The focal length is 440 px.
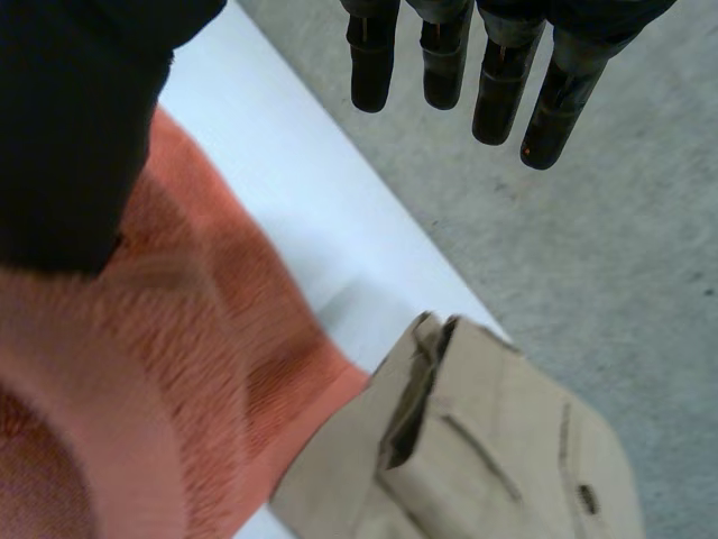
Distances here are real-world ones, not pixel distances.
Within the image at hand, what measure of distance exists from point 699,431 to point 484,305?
0.966ft

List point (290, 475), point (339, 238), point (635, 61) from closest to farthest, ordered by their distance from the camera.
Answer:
point (290, 475), point (339, 238), point (635, 61)

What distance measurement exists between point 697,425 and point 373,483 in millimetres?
546

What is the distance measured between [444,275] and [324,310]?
26.7 centimetres

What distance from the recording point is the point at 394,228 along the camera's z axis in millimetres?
479

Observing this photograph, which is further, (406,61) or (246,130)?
(406,61)

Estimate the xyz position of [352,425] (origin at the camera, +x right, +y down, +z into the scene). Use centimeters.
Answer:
(-0.1, 7.5, 21.0)

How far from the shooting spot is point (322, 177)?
0.413 meters

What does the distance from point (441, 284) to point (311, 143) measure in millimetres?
204

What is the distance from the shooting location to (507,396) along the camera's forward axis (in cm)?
24.3

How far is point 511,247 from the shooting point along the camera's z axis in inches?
21.13

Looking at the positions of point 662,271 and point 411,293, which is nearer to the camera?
point 411,293

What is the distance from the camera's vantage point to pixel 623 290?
1.672ft

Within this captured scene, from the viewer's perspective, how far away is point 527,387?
27.0 cm

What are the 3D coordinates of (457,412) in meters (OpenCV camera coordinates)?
(0.045, 0.065, 0.194)

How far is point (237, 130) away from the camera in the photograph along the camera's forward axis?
1.112 ft

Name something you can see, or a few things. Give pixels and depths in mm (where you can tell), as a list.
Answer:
- beige garment (482, 450): 187 mm
- towel (169, 372)

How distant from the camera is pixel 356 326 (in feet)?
0.978
